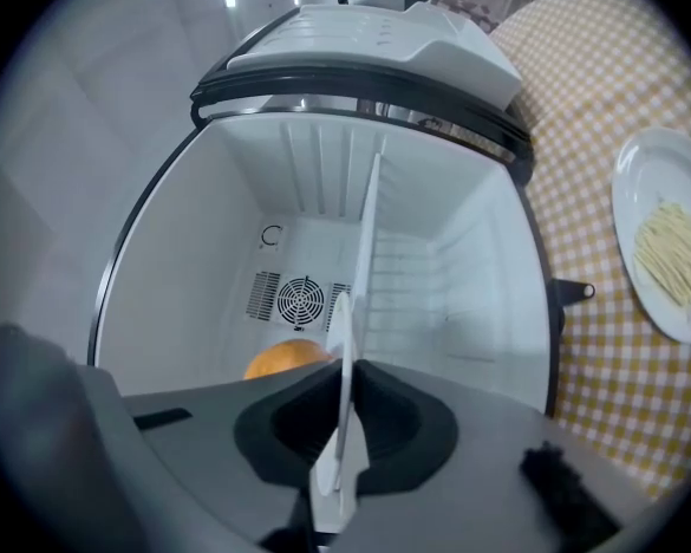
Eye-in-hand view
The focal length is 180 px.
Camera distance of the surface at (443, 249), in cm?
approximately 32.0 cm
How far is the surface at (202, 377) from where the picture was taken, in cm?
approximately 20.7 cm
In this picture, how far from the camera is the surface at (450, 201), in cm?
approximately 25.2 cm
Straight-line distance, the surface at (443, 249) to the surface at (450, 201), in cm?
approximately 10.0 cm
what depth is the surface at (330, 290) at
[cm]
approximately 31.7 cm
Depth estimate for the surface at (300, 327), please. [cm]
approximately 29.5 cm
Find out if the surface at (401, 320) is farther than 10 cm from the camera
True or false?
true
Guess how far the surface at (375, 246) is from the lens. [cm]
approximately 35.2 cm
